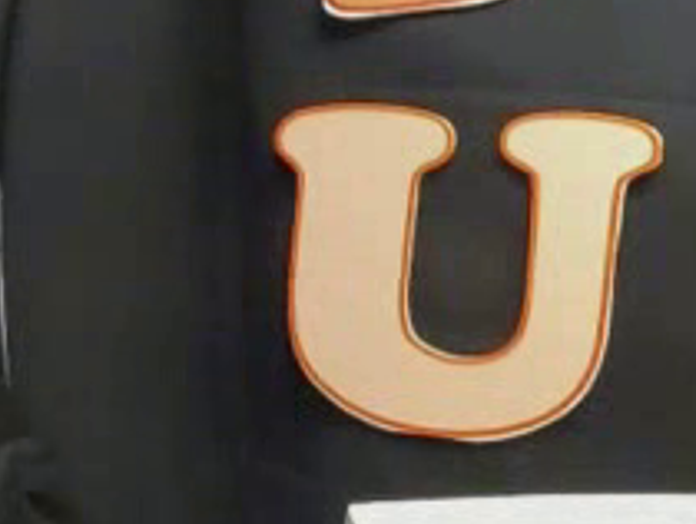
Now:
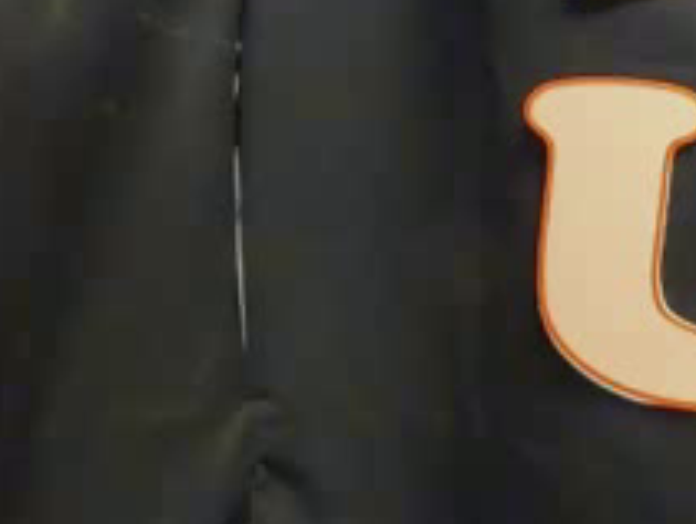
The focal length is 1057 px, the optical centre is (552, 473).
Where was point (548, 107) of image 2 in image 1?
[297, 135]
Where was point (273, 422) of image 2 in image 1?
[36, 459]
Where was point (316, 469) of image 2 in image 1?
[83, 503]
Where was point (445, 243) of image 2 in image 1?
[206, 273]
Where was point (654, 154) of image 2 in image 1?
[400, 180]
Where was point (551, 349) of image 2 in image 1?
[303, 379]
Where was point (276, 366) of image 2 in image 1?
[38, 400]
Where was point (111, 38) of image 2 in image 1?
out of view
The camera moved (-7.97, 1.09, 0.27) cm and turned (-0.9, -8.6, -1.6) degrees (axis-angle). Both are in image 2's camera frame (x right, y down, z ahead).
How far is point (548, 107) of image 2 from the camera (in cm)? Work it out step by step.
Match in image 1: (297, 135)
Lens distortion: too large to triangulate
Estimated depth ≈ 87.2 cm
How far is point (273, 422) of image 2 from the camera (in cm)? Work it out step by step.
Match in image 1: (36, 459)
Lens distortion: too large to triangulate
Estimated depth ≈ 98.3 cm
